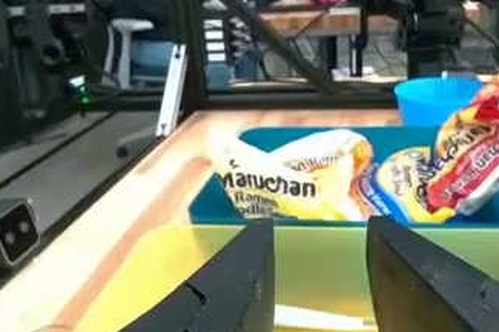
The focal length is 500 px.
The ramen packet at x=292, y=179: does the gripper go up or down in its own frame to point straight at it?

down

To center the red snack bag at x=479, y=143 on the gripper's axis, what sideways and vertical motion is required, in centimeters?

right: 14.0, down: 6.6

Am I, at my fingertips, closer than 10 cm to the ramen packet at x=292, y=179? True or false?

false

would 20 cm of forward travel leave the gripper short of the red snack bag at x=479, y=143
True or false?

true

